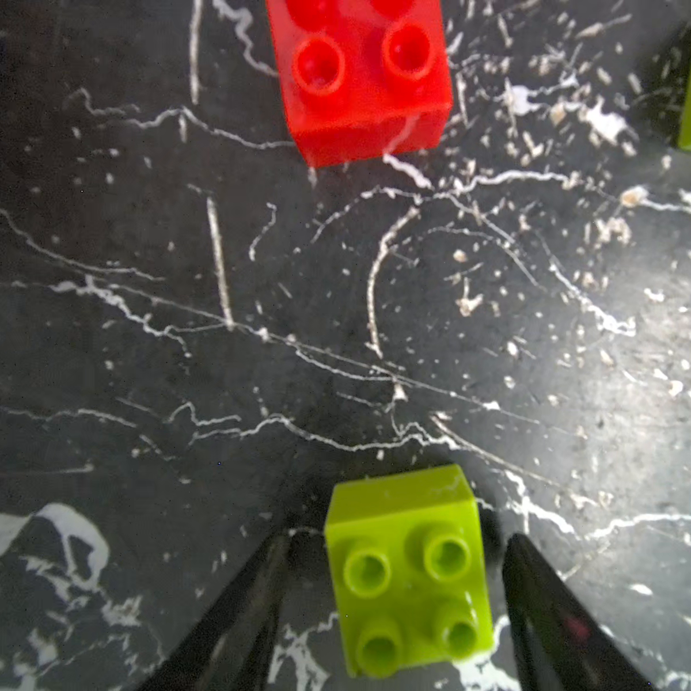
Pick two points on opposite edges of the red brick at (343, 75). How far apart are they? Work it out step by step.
Physical span ≈ 3.1 cm
Edge pixels: (280, 85), (447, 60)
Span in the image = √((447 - 280)² + (85 - 60)²) = 169 px
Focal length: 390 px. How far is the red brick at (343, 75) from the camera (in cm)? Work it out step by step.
Depth = focal length · physical span / span in the image = 390 · 3.1 / 169 = 7.2 cm
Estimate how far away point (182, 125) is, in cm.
8.8
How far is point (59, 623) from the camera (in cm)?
9.6
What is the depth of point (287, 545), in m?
0.094
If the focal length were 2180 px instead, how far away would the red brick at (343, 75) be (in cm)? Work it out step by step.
Depth = focal length · physical span / span in the image = 2180 · 3.1 / 169 = 40.0 cm
